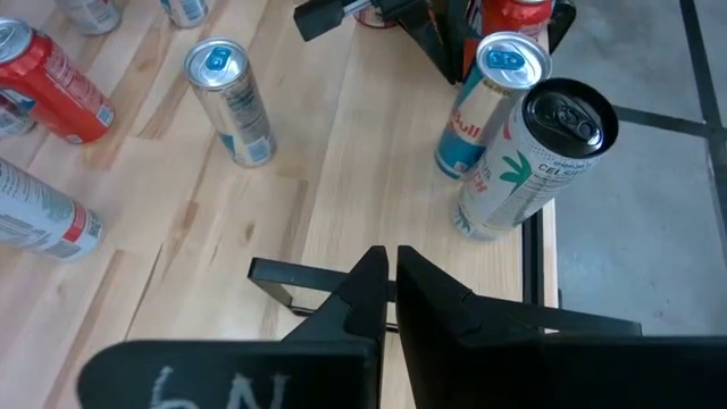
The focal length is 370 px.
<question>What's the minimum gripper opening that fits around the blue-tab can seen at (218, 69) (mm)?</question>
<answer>48 mm</answer>
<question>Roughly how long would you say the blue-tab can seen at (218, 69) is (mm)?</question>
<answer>133 mm</answer>
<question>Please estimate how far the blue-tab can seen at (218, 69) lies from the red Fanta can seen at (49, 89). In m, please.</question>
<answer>0.178 m</answer>
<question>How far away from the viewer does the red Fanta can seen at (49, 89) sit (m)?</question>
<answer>0.337 m</answer>
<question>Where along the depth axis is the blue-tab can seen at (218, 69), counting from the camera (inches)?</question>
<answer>11.7 in</answer>
